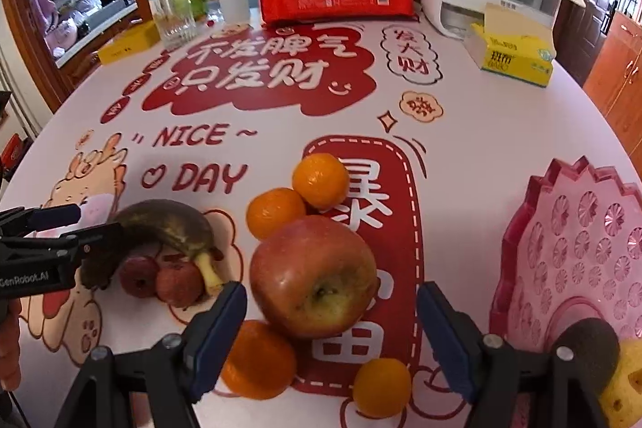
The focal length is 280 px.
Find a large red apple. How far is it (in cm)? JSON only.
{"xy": [313, 276], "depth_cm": 12.1}
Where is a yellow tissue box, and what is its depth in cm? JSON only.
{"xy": [141, 36], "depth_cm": 41.0}
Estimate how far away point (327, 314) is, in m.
0.12
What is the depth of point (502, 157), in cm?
23.5
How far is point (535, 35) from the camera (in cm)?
28.3
